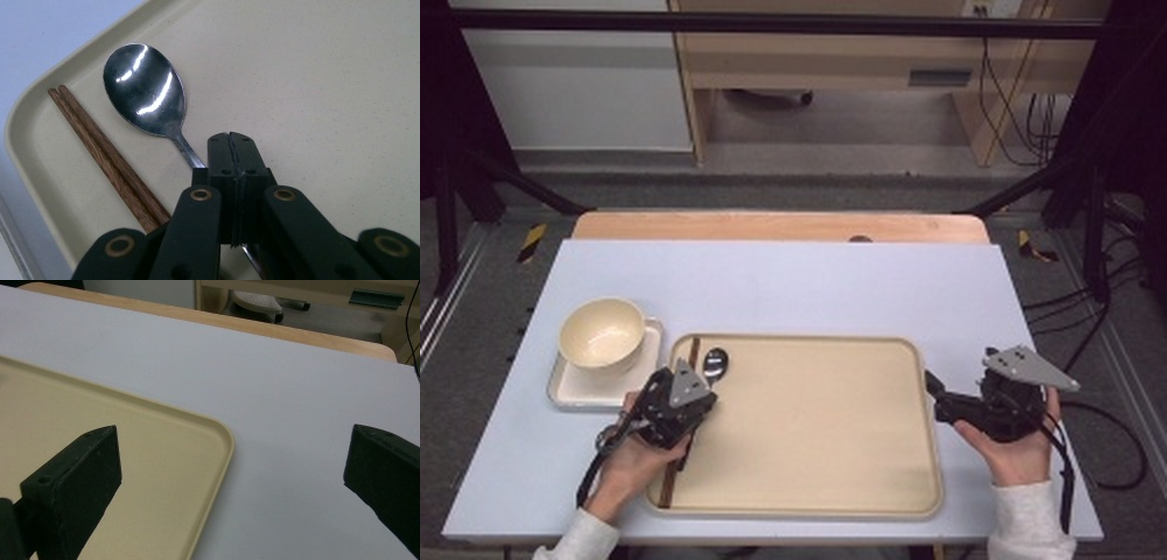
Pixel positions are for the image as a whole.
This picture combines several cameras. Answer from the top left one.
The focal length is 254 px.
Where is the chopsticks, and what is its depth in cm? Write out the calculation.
Pixel: (107, 159)
Opposite edges: (97, 163), (116, 148)
Span in the image = sqrt((116 - 97)**2 + (163 - 148)**2) = 24 px
Real span ~ 1.1 cm
Distance = focal length * real span / span in the image = 254 * 1.1 / 24 = 11.6 cm
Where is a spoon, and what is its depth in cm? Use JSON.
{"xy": [145, 90], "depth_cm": 11.0}
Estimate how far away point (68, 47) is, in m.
0.17
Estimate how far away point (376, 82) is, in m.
0.12
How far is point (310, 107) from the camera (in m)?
0.12
